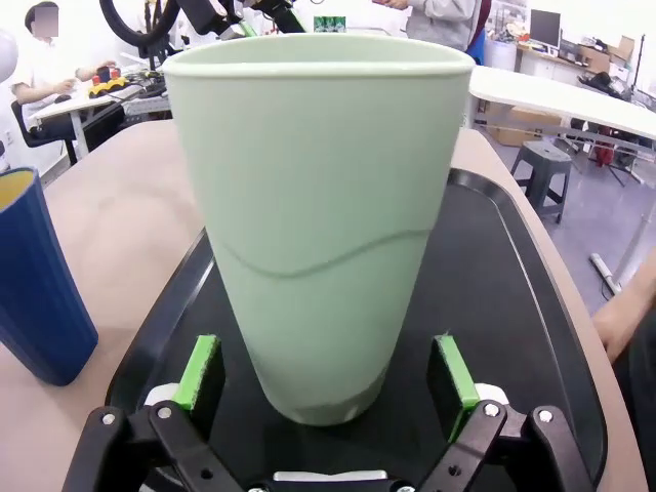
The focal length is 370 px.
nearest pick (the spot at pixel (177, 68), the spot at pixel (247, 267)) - the spot at pixel (177, 68)
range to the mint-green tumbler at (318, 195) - 8.0 cm
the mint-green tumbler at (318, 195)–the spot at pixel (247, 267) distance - 3.4 cm
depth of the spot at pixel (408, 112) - 7.1 cm
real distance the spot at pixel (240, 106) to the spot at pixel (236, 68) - 0.8 cm
